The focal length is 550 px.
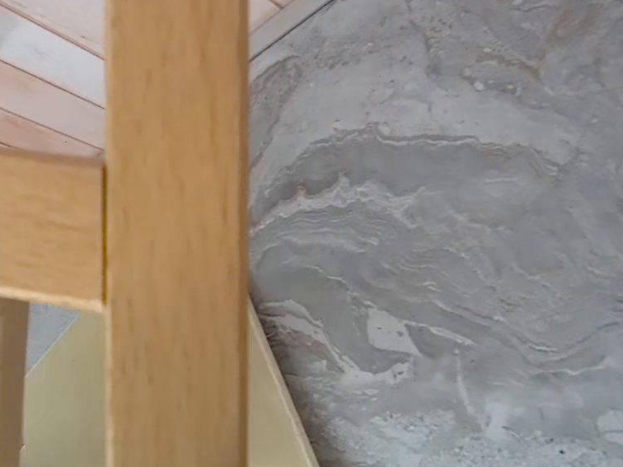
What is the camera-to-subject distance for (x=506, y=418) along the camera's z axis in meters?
0.28

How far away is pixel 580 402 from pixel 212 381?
0.24 metres

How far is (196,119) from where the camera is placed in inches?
2.76

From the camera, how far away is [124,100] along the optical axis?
2.74 inches

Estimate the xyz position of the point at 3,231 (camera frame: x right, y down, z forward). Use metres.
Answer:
(-0.043, -0.001, 0.071)

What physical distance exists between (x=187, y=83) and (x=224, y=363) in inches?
1.31

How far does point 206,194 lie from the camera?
69mm

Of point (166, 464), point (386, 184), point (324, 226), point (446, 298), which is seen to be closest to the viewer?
point (166, 464)

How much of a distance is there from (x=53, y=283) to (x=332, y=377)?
29.4 centimetres

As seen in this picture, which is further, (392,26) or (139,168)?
(392,26)

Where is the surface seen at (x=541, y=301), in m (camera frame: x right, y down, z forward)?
(0.102, 0.031, 0.286)

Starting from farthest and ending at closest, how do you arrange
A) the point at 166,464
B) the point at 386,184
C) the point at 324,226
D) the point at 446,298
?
1. the point at 324,226
2. the point at 386,184
3. the point at 446,298
4. the point at 166,464

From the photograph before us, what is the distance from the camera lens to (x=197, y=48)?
0.232 ft

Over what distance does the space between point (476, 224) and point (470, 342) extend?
2.23 inches

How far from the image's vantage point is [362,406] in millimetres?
333

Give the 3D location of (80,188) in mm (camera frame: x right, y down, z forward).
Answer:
(-31, -6, 71)

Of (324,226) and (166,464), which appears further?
(324,226)

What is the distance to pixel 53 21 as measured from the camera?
446mm

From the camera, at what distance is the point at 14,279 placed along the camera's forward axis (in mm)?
70

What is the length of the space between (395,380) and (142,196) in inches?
10.82

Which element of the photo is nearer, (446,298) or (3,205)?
(3,205)

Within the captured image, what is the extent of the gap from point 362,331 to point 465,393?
0.07 metres

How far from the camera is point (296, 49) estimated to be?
428 mm
